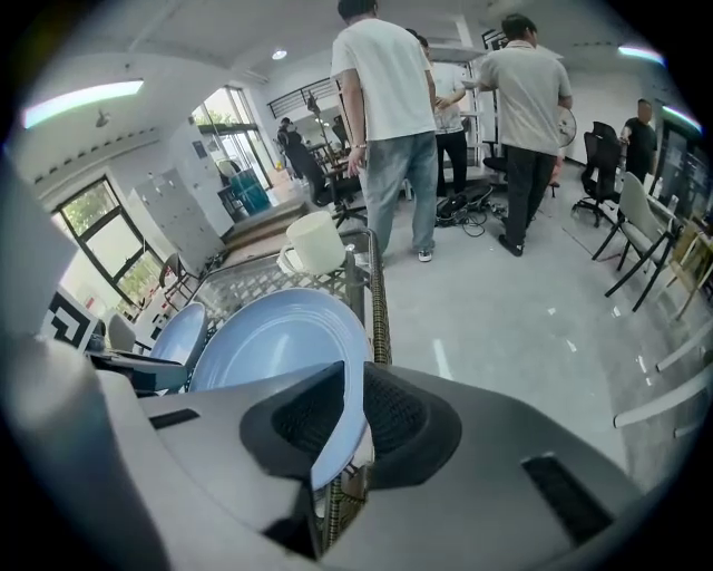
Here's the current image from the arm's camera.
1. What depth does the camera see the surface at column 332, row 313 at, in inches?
8.1 in
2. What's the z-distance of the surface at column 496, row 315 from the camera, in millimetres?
795 mm
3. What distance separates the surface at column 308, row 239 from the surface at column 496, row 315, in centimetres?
106.4 cm
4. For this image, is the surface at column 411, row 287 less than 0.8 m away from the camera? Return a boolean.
False
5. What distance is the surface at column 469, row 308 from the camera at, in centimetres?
87.6 cm
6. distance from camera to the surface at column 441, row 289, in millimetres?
1017 mm
